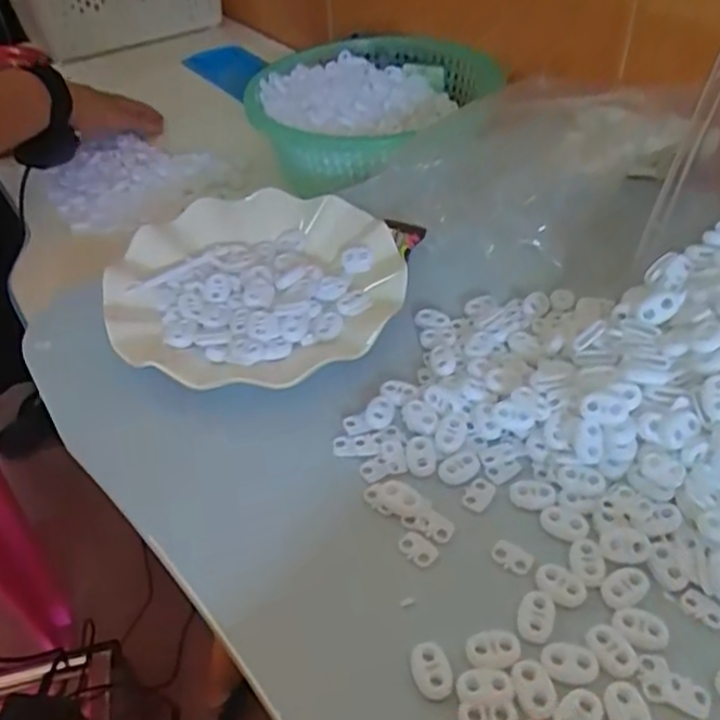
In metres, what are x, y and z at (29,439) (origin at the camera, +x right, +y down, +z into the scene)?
(-0.679, 0.164, 1.425)

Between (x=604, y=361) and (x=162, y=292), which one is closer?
(x=604, y=361)

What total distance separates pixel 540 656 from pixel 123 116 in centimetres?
78.4

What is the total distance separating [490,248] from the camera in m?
0.473

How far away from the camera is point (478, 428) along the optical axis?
366mm

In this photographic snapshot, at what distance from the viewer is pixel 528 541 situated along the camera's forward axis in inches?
12.66

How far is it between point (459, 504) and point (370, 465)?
49 millimetres

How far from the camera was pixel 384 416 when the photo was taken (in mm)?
372

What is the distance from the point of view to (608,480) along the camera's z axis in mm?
332

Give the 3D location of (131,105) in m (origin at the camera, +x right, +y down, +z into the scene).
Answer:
(-0.278, -0.310, 0.844)

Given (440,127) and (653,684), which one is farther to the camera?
(440,127)

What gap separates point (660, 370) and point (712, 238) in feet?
0.291

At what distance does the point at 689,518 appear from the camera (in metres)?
0.316

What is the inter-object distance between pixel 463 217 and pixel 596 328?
153mm

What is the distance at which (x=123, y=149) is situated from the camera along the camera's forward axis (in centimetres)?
77.1

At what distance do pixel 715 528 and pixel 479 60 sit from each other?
0.509m

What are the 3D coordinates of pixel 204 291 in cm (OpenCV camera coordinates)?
(-9.7, -4.3, 43.2)

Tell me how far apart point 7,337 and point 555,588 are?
2.445 ft

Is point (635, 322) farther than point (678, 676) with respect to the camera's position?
Yes

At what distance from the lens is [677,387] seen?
1.114ft

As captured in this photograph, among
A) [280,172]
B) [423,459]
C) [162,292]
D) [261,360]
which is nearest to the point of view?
[423,459]

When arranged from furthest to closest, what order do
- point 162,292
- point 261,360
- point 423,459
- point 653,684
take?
point 162,292 > point 261,360 > point 423,459 > point 653,684

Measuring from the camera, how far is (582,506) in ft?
1.086
